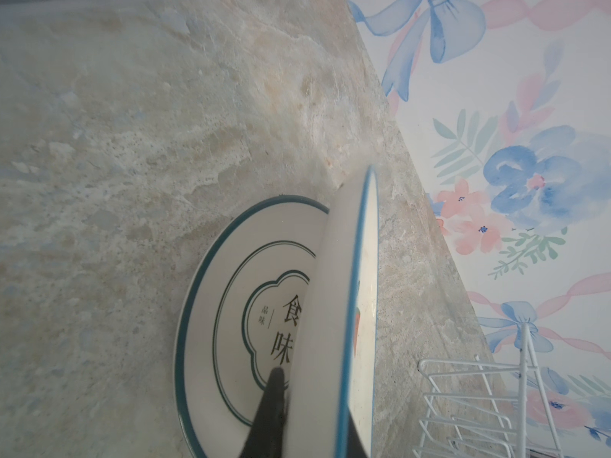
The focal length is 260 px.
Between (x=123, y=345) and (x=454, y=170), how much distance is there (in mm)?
465

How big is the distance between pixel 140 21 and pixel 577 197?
1.726 feet

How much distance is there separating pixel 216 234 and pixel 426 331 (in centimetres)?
32.9

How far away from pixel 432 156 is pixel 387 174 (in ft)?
0.406

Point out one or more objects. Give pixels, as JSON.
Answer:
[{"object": "green-rimmed plate", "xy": [225, 317]}]

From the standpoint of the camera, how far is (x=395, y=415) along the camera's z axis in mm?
276

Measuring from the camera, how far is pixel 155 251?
0.140 metres

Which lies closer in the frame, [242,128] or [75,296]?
[75,296]

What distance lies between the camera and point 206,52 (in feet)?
0.603

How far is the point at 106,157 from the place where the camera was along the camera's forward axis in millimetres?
131

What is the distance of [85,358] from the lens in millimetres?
113

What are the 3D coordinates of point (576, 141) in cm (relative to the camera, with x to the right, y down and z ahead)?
(34.3, -10.4, 33.3)

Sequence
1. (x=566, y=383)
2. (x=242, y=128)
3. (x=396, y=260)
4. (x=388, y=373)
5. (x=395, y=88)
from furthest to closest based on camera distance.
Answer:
(x=566, y=383), (x=395, y=88), (x=396, y=260), (x=388, y=373), (x=242, y=128)

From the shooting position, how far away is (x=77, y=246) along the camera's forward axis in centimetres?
11.8

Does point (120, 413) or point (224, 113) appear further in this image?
point (224, 113)

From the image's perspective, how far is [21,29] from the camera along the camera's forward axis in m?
0.117

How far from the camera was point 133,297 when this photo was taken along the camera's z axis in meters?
0.129

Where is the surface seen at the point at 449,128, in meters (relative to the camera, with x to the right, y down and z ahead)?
(0.215, -0.140, 0.390)
